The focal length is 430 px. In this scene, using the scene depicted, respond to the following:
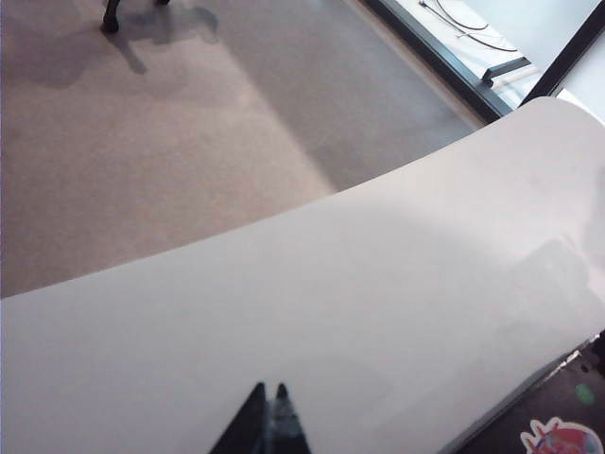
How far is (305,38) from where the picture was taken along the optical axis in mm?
1568

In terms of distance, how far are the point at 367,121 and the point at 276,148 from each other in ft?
1.132

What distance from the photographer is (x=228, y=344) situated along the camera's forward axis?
22.4 cm

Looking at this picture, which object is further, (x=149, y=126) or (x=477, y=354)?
(x=149, y=126)

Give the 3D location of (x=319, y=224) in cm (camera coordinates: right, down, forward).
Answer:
(0.6, -0.2, 27.9)

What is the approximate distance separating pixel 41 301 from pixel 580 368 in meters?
0.285

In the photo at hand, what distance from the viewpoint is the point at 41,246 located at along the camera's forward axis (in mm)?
924

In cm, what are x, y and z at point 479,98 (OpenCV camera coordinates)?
(59.0, -45.1, 150.3)

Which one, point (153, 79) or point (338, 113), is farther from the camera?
point (338, 113)

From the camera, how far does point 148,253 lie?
0.969 m

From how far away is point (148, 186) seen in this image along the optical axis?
1.064 m

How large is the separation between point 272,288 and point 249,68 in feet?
4.240

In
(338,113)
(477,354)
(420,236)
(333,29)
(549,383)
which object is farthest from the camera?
(333,29)

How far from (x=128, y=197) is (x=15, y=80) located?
48.8cm

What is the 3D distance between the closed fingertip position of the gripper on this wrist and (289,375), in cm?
13.4

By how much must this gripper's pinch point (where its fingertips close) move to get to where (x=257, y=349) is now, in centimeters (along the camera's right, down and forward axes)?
(-1.9, 2.6, 13.1)

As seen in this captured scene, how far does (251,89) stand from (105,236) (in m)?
0.653

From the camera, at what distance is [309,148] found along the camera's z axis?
49.86 inches

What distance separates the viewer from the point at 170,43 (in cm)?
137.1

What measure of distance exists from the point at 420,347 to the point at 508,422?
57 millimetres

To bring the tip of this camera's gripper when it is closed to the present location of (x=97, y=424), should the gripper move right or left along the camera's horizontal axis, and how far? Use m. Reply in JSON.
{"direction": "left", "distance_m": 0.085}

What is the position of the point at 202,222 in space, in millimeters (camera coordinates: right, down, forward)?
(-262, -13, 1043)

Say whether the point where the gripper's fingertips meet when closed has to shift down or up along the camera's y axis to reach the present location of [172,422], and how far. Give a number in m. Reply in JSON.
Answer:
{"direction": "down", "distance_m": 0.052}

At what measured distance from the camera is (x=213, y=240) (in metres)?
0.254

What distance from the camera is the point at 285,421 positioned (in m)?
0.082

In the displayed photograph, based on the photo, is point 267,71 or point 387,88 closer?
point 267,71

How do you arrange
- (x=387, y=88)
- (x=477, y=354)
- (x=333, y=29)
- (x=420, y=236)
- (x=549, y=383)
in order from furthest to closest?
(x=333, y=29) > (x=387, y=88) > (x=420, y=236) > (x=477, y=354) > (x=549, y=383)
